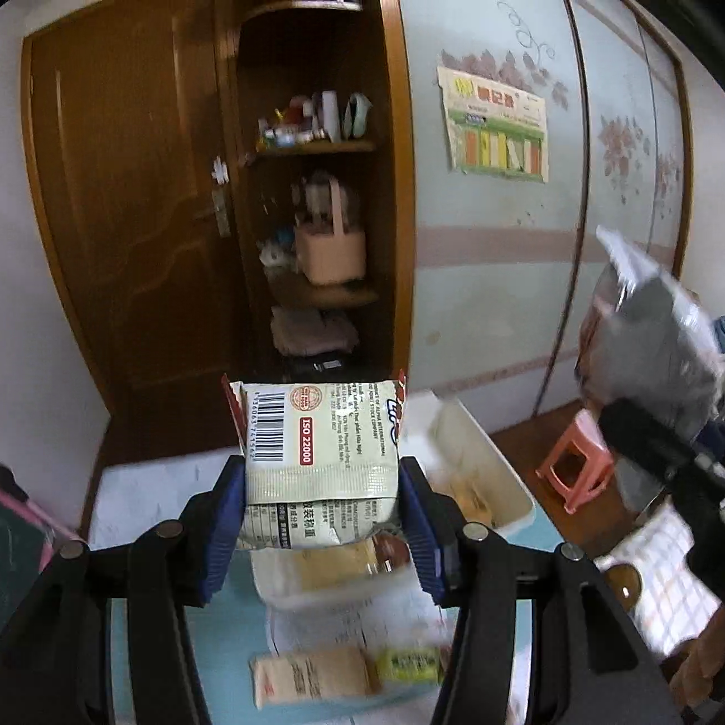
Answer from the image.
the pink stool compared to the beige cracker pack at <318, 444>, nearer ... The beige cracker pack.
width across the beige cracker pack at <318, 444> ... 1.9 in.
